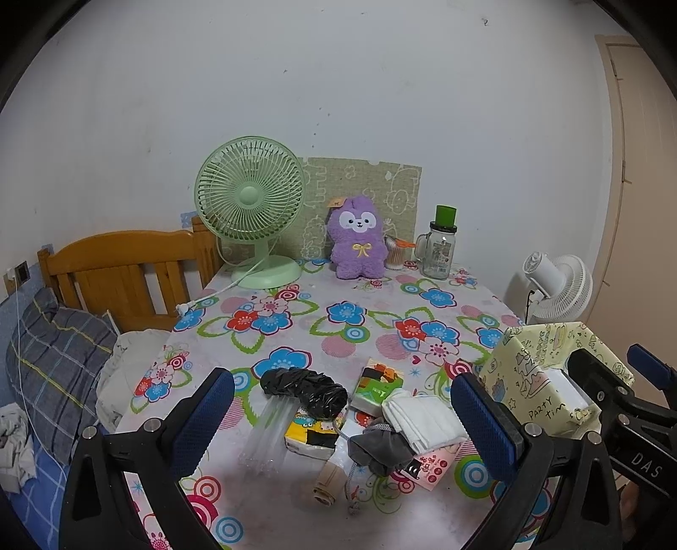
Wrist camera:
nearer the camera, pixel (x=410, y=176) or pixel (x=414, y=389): pixel (x=414, y=389)
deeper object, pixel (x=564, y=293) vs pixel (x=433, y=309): pixel (x=564, y=293)
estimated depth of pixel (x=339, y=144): 23.5 in
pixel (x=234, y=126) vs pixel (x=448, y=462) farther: pixel (x=234, y=126)
